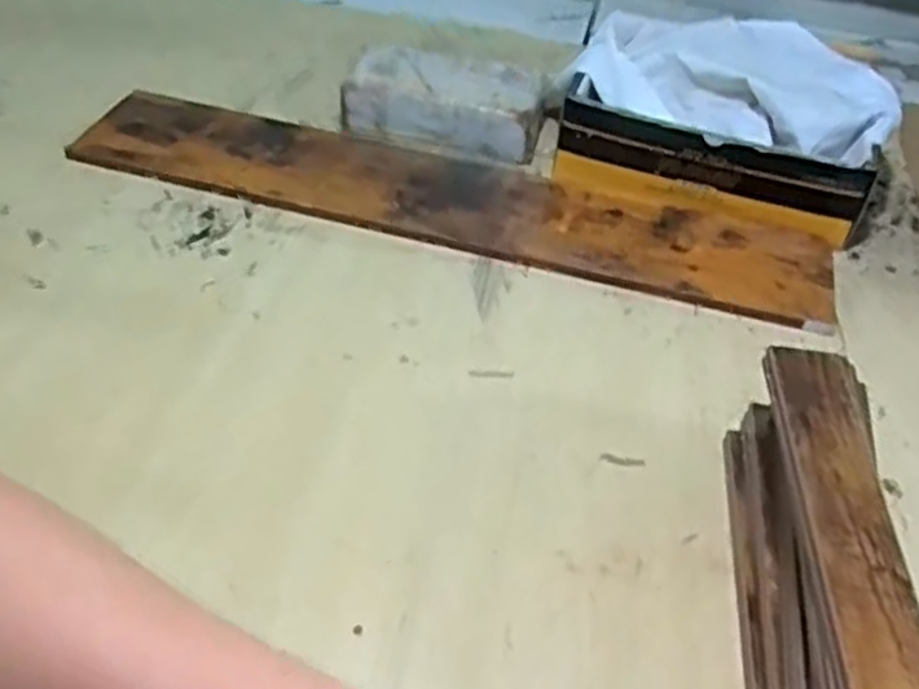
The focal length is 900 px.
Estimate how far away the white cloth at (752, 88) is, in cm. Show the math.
Edge pixels: (563, 71), (898, 127)
Actual span ≈ 34.3 cm
Apparent span = √((898 − 563)² + (127 − 71)²) = 340 px
Depth = focal length × actual span ÷ apparent span = 900 × 34.3 ÷ 340 = 90.8 cm
